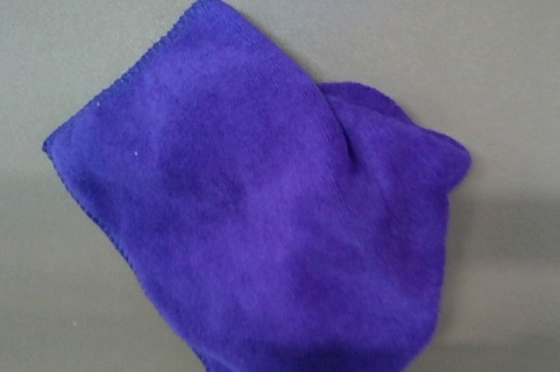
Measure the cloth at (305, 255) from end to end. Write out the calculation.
True size ≈ 18.1 cm
Edges: (131, 67), (407, 365)
Size in the image = √((407 - 131)² + (365 - 67)²) = 406 px
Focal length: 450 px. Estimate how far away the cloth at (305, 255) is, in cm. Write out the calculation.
Distance = focal length × true size / size in the image = 450 × 18.1 / 406 = 20.1 cm
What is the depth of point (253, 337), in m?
0.197
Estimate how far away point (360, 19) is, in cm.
19.3
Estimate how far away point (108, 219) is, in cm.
21.3
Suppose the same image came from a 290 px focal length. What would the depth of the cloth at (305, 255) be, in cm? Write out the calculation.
Distance = focal length × true size / size in the image = 290 × 18.1 / 406 = 12.9 cm
